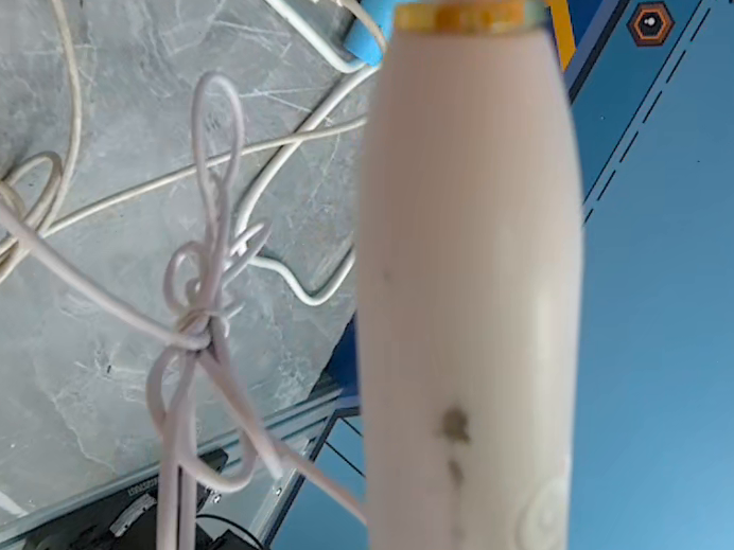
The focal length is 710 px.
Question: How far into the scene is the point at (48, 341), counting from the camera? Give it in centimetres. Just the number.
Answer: 42.9

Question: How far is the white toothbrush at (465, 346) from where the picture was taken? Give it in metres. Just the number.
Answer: 0.065

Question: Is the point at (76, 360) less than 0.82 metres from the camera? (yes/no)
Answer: yes

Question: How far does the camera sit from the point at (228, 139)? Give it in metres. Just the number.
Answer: 0.446

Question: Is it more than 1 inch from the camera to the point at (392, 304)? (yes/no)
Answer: yes

